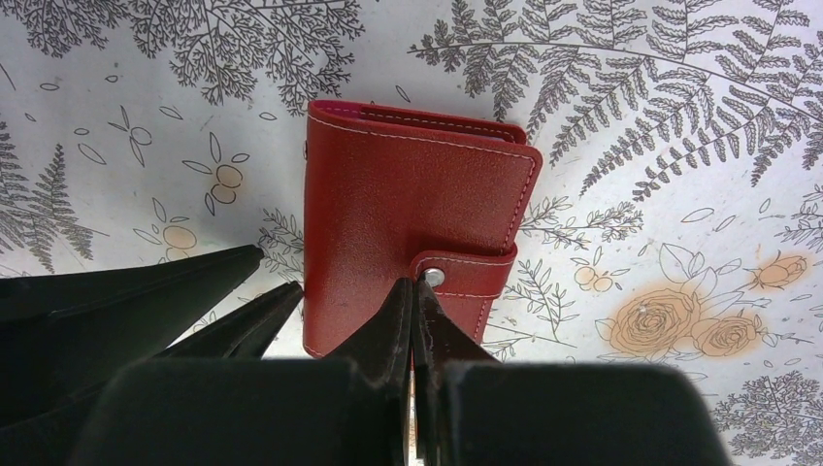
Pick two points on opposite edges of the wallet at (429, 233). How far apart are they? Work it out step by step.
Physical span ≈ 7.4 cm
Opposite edges: (305, 228), (513, 237)
Apparent span = √((513 - 305)² + (237 - 228)²) = 208 px
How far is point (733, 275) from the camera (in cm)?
18.4
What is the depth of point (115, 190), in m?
0.157
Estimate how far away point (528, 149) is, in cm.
13.2
